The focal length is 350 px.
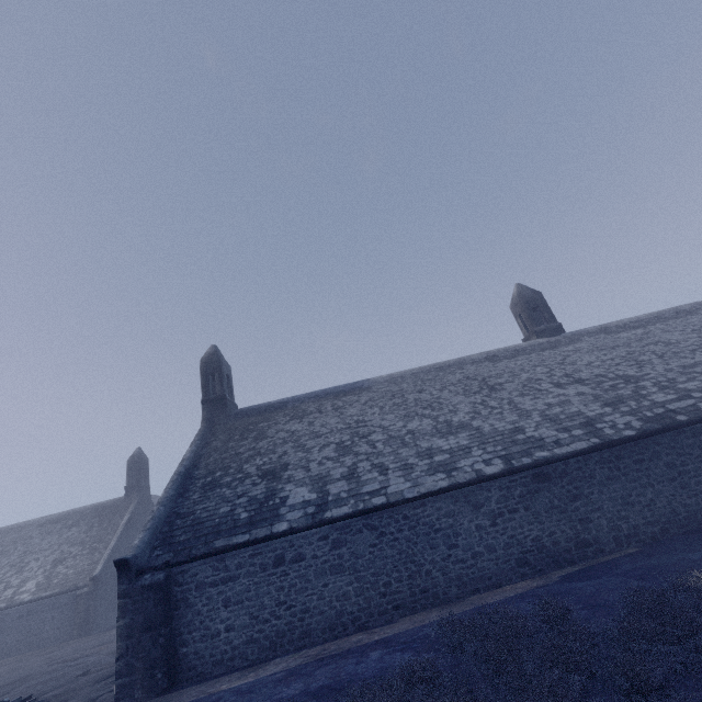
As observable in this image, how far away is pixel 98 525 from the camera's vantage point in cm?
2861

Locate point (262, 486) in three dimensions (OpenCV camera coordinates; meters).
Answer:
(-3.11, 4.77, 12.35)

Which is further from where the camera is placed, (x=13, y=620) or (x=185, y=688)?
(x=13, y=620)

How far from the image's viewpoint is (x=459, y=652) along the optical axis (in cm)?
629

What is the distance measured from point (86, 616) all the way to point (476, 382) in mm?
28323

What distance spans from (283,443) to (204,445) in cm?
386

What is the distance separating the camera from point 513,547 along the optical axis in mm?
10242

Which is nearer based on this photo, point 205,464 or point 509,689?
point 509,689

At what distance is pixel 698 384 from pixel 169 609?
19460mm

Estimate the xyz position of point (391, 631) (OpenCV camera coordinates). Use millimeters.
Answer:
(1004, 7030, 8805)

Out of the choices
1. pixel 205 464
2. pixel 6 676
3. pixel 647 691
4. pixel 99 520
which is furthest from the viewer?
pixel 99 520

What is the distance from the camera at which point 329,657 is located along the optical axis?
8.20m

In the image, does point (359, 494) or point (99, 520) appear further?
point (99, 520)

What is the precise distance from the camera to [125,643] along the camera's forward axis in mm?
9078

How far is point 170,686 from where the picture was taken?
29.1 ft

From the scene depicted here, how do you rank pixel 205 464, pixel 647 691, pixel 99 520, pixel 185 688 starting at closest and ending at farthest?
pixel 647 691 < pixel 185 688 < pixel 205 464 < pixel 99 520

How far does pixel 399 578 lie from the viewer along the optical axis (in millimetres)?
9938

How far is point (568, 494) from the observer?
10836 mm

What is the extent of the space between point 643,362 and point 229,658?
19274 mm

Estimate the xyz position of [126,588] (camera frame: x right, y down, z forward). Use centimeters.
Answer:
(-612, 647, 957)

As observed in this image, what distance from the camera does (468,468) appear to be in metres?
11.3

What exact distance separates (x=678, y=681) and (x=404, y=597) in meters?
6.67

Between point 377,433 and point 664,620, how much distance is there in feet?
31.5
